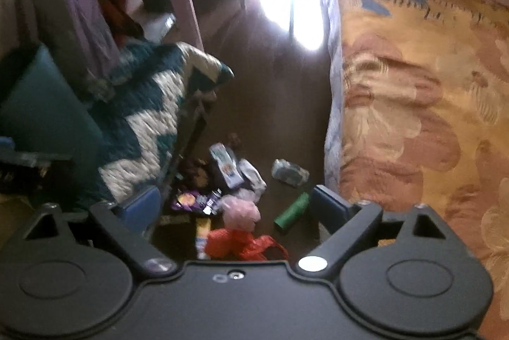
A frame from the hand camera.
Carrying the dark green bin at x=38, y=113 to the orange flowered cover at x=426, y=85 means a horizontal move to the right in the frame.
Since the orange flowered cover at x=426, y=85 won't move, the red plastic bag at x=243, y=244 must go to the right in the image to meet it.
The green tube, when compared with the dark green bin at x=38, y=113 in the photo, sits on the right.
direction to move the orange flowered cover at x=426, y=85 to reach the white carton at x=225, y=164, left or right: left
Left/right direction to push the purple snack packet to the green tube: right.
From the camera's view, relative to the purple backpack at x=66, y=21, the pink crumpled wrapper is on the right.
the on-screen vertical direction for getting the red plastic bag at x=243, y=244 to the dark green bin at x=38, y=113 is up
